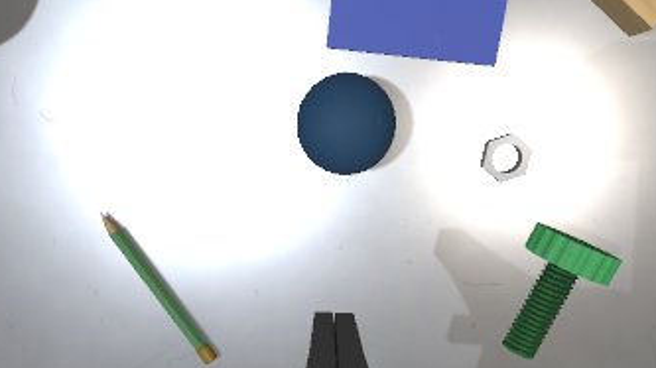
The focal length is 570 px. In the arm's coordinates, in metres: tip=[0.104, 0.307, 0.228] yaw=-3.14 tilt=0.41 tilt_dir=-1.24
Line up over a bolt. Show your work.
Bolt: at (556, 284)
Spot straight below the gripper: (354, 234)
Offset right in the picture ≈ 0.089 m
Offset up in the picture ≈ -0.013 m
Picture right, in the arm's axes = (cos(yaw), sin(yaw)) = (cos(-3.14), sin(-3.14)) = (-1.000, -0.002)
Picture up, in the arm's axes = (-sin(yaw), cos(yaw)) = (0.002, -1.000)
Move = offset right × picture right + offset up × picture up = 0.089 × (-1.000, -0.002) + (-0.013) × (0.002, -1.000) = (-0.089, 0.013) m
Goal = tip + move = (0.104, 0.307) + (-0.089, 0.013) = (0.015, 0.320) m
Distance to move = √((-0.089)² + 0.013²) = 0.090 m
Lined up to begin with (within 0.02 m)? 0.090 ≥ 0.02, so no
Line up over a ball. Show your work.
Ball: at (345, 122)
Spot straight below the gripper: (354, 234)
Offset right in the picture ≈ -0.004 m
Offset up in the picture ≈ 0.053 m
Picture right, in the arm's axes = (cos(yaw), sin(yaw)) = (cos(-3.14), sin(-3.14)) = (-1.000, -0.002)
Picture up, in the arm's axes = (-sin(yaw), cos(yaw)) = (0.002, -1.000)
Move = offset right × picture right + offset up × picture up = -0.004 × (-1.000, -0.002) + 0.053 × (0.002, -1.000) = (0.004, -0.053) m
Goal = tip + move = (0.104, 0.307) + (0.004, -0.053) = (0.108, 0.254) m
Distance to move = √(0.004² + (-0.053)²) = 0.053 m
Lined up to begin with (within 0.02 m)? 0.053 ≥ 0.02, so no
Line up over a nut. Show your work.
Nut: at (515, 168)
Spot straight below the gripper: (354, 234)
Offset right in the picture ≈ 0.071 m
Offset up in the picture ≈ 0.035 m
Picture right, in the arm's axes = (cos(yaw), sin(yaw)) = (cos(-3.14), sin(-3.14)) = (-1.000, -0.002)
Picture up, in the arm's axes = (-sin(yaw), cos(yaw)) = (0.002, -1.000)
Move = offset right × picture right + offset up × picture up = 0.071 × (-1.000, -0.002) + 0.035 × (0.002, -1.000) = (-0.071, -0.035) m
Goal = tip + move = (0.104, 0.307) + (-0.071, -0.035) = (0.033, 0.272) m
Distance to move = √((-0.071)² + (-0.035)²) = 0.079 m
Lined up to begin with (within 0.02 m)? 0.079 ≥ 0.02, so no
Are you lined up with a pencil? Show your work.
Pencil: at (158, 290)
Spot straight below the gripper: (354, 234)
Offset right in the picture ≈ -0.098 m
Offset up in the picture ≈ -0.033 m
Picture right, in the arm's axes = (cos(yaw), sin(yaw)) = (cos(-3.14), sin(-3.14)) = (-1.000, -0.002)
Picture up, in the arm's axes = (-sin(yaw), cos(yaw)) = (0.002, -1.000)
Move = offset right × picture right + offset up × picture up = -0.098 × (-1.000, -0.002) + (-0.033) × (0.002, -1.000) = (0.098, 0.033) m
Goal = tip + move = (0.104, 0.307) + (0.098, 0.033) = (0.202, 0.340) m
Distance to move = √(0.098² + 0.033²) = 0.103 m
Lined up (within 0.02 m)? 0.103 ≥ 0.02, so no
